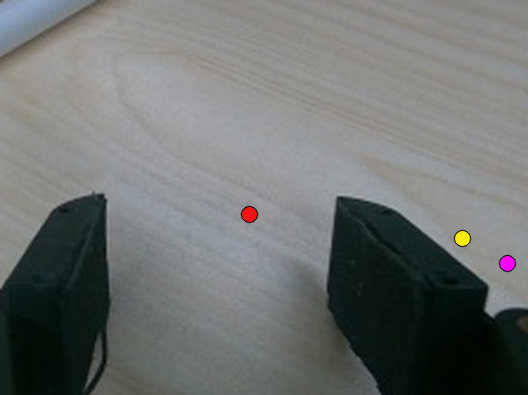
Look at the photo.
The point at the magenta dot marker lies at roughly twelve centimetres from the camera.
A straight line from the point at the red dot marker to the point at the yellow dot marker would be five centimetres long.
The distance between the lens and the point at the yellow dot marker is thirteen centimetres.
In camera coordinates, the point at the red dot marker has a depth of twelve centimetres.
